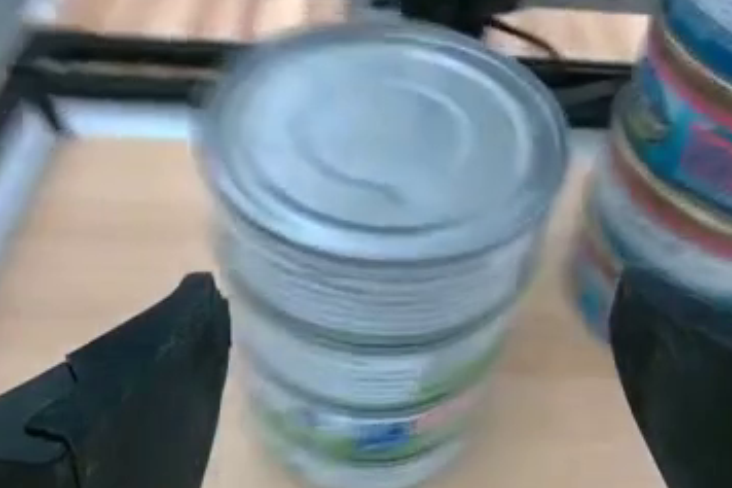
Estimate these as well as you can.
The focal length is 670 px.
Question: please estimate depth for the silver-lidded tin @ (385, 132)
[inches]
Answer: 5.8 inches from the camera.

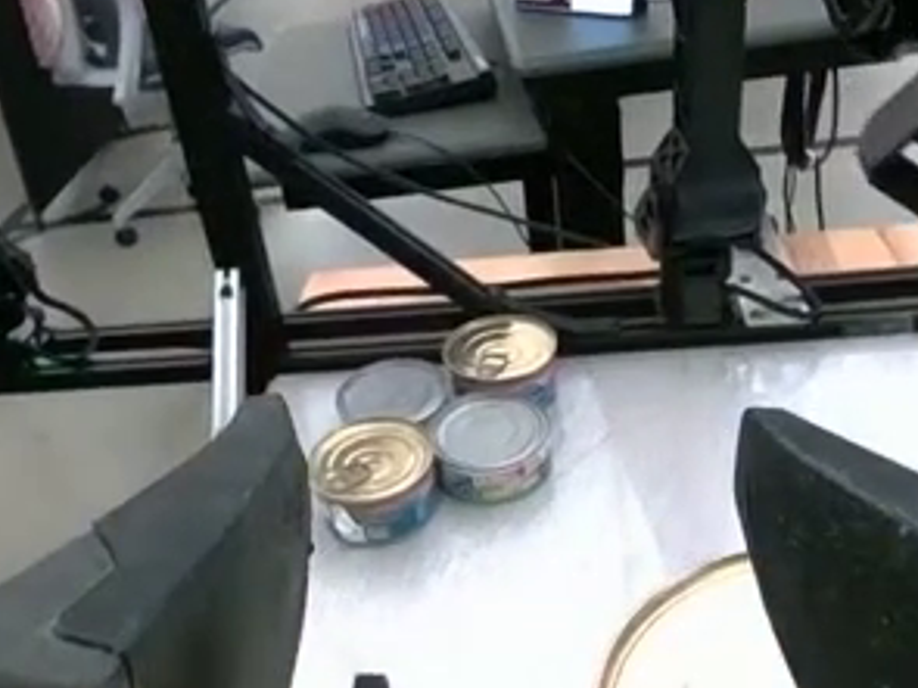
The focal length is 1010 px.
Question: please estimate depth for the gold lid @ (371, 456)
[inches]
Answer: 27.2 inches from the camera.

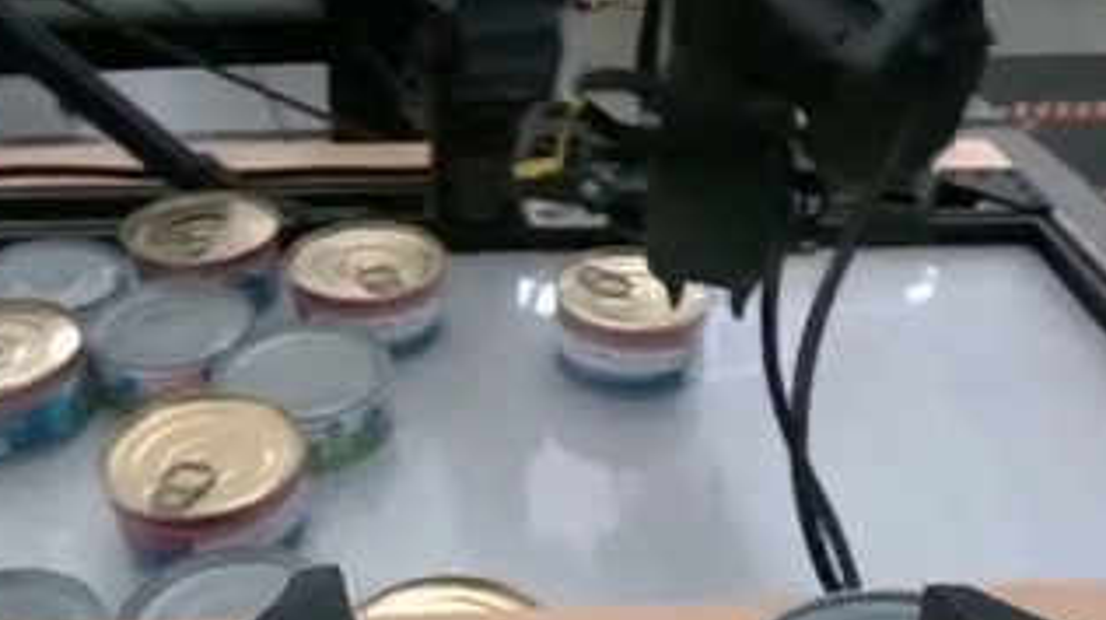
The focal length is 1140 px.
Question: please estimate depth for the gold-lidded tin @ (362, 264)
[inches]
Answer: 24.9 inches from the camera.

